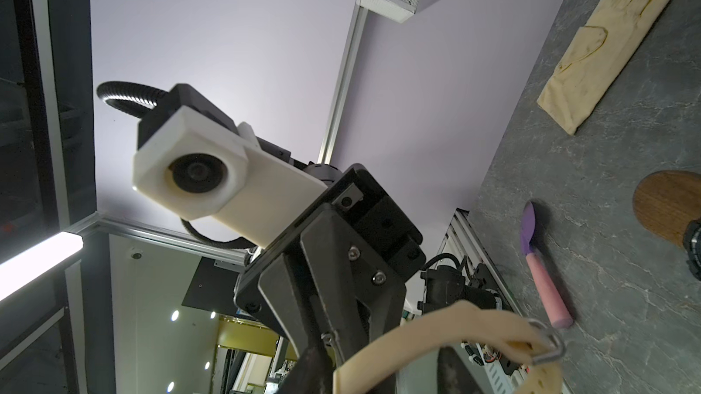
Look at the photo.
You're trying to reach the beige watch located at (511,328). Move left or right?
right
